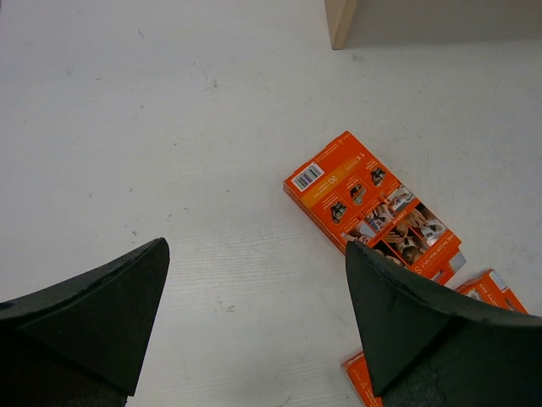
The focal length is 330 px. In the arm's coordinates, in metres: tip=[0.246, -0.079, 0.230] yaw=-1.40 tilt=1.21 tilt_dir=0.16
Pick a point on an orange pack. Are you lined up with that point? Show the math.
Orange pack: at (347, 191)
Spot straight below the gripper: (260, 288)
Offset right in the picture ≈ 0.092 m
Offset up in the picture ≈ 0.102 m
Picture right, in the arm's axes = (cos(yaw), sin(yaw)) = (cos(-1.40), sin(-1.40)) = (0.170, -0.985)
Picture up, in the arm's axes = (-sin(yaw), cos(yaw)) = (0.985, 0.170)
Move = offset right × picture right + offset up × picture up = 0.092 × (0.170, -0.985) + 0.102 × (0.985, 0.170) = (0.116, -0.073) m
Goal = tip + move = (0.246, -0.079) + (0.116, -0.073) = (0.362, -0.152) m
Length of the move = √(0.116² + (-0.073)²) = 0.137 m
Lined up (within 0.02 m)? 0.137 ≥ 0.02, so no
